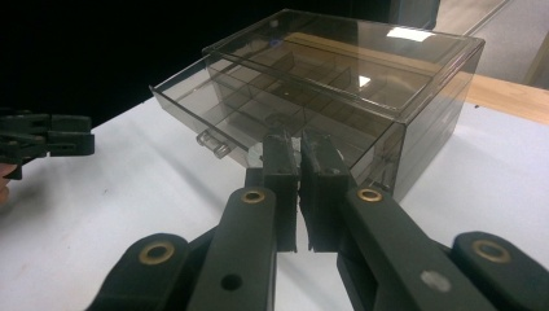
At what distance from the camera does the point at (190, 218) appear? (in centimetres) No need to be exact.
28 centimetres
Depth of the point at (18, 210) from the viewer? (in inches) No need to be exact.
13 inches
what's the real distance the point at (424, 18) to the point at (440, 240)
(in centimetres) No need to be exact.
236 centimetres
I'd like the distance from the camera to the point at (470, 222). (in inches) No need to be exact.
9 inches
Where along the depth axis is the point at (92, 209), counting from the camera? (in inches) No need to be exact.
12 inches
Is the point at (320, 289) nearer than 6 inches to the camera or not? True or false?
false
